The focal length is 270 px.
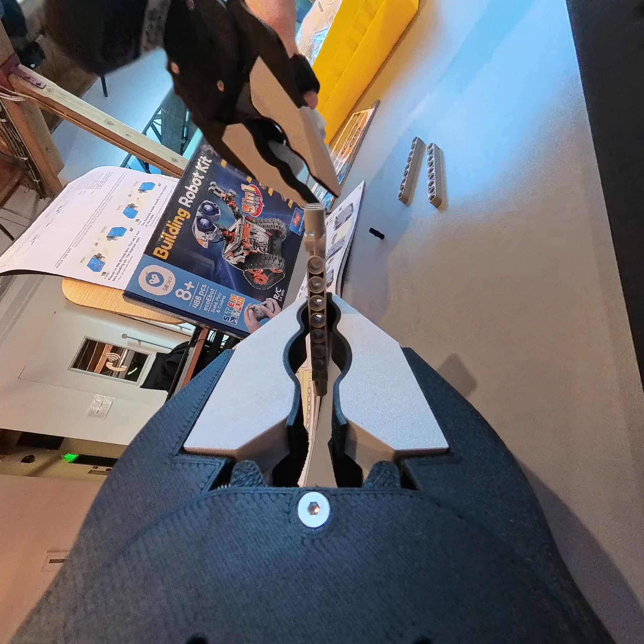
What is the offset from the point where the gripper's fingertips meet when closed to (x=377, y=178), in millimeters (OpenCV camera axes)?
(68, -160, 176)

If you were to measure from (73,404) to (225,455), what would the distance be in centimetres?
487.1

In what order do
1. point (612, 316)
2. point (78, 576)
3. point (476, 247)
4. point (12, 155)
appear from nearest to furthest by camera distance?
point (78, 576) < point (612, 316) < point (476, 247) < point (12, 155)

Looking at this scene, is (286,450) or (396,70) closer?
(286,450)

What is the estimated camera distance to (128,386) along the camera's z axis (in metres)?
3.872

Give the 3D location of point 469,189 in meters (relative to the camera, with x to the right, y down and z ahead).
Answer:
(0.104, -0.093, 0.190)

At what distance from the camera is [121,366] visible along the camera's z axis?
3874 millimetres

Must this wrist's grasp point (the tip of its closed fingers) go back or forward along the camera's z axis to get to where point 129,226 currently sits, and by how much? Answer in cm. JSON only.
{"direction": "forward", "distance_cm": 37.4}

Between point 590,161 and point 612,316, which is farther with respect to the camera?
point 590,161

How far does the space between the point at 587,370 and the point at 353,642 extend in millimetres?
120

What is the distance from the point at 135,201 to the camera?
552 mm

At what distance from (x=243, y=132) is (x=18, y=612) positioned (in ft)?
27.474

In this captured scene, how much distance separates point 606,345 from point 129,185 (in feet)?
2.457

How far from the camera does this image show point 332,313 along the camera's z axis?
12.1cm

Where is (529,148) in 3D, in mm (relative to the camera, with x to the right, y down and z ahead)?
(122, -102, 159)

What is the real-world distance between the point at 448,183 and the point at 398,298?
0.321 ft

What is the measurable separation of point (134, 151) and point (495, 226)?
376.8 centimetres

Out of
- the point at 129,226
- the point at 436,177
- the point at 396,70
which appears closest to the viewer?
the point at 436,177

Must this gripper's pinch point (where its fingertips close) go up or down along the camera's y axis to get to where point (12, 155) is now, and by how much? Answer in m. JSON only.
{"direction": "up", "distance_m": 1.975}

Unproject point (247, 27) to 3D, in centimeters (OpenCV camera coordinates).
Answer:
(-4.9, -19.3, 17.7)

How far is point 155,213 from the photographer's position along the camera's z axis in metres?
0.553

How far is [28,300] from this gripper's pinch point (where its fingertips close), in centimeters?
507.7

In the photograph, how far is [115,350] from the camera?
3874 mm

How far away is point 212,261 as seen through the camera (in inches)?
17.10

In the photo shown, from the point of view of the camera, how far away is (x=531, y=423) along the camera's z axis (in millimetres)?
112

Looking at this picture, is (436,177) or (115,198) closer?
(436,177)

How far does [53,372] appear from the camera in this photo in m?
3.506
